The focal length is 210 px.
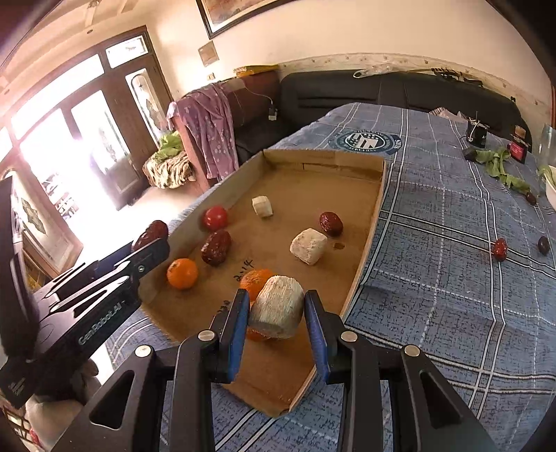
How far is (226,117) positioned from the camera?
1.235m

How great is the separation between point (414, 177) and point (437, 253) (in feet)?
0.477

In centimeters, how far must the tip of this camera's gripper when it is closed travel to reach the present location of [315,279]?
7.1

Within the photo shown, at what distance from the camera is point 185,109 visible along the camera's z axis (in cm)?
110.2

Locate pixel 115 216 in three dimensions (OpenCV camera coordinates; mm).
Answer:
(-2235, -338, 2371)

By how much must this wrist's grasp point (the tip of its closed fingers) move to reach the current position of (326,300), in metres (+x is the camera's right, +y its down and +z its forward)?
(0.043, 0.015, 0.045)

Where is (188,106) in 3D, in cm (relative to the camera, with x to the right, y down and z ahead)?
(-55.6, -86.3, 110.7)

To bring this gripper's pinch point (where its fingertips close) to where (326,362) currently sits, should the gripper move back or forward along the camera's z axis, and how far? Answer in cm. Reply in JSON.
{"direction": "back", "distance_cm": 6.2}

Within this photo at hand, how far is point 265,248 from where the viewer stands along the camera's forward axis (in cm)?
23.1

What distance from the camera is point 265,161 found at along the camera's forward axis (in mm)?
349

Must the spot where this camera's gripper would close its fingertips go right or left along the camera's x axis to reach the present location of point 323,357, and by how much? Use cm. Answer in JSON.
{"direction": "right", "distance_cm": 1.7}

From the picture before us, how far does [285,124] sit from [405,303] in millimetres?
1613

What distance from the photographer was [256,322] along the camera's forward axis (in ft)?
0.346

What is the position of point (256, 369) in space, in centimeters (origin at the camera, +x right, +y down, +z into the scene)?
(-1.4, 10.1, 14.6)

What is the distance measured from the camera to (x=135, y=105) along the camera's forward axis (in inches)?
84.06

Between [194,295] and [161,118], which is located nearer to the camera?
[194,295]

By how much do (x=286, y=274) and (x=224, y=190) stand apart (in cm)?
16.3

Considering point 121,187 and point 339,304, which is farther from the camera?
point 121,187

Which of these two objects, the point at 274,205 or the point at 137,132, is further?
the point at 137,132

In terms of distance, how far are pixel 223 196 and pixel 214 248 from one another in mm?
104

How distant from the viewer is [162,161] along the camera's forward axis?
77.37 inches

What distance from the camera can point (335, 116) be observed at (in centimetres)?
49.8

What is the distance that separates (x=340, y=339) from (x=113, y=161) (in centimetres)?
338.3

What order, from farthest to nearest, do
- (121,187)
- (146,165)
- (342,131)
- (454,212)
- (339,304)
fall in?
(121,187) → (146,165) → (342,131) → (454,212) → (339,304)

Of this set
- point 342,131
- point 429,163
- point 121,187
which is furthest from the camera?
point 121,187

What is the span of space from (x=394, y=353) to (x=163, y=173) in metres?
2.356

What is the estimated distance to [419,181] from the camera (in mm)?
250
